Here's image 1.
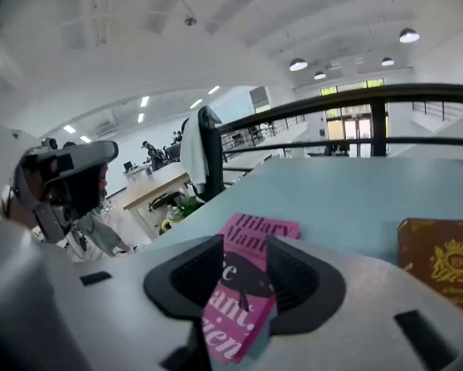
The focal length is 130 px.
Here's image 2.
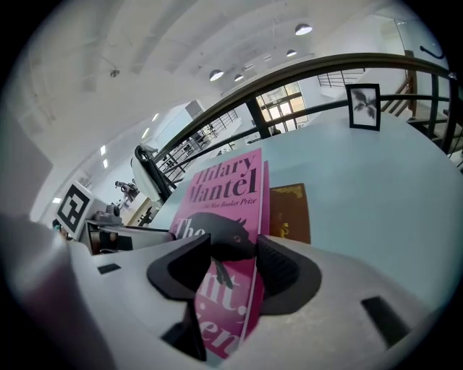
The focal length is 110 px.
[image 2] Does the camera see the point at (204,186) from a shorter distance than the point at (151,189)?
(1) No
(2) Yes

(2) Yes

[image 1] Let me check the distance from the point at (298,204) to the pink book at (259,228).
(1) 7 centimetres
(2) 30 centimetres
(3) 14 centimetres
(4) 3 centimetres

(3) 14 centimetres

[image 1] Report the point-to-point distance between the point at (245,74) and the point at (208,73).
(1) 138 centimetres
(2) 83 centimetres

(1) 138 centimetres

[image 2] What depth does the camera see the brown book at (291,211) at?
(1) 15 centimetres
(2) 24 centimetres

(1) 15 centimetres

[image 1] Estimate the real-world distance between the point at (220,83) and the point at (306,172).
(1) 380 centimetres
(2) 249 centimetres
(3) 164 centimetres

(1) 380 centimetres

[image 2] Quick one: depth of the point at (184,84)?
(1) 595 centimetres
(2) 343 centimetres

(2) 343 centimetres

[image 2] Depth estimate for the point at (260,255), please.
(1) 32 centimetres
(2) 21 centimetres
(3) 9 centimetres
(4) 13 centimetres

(3) 9 centimetres

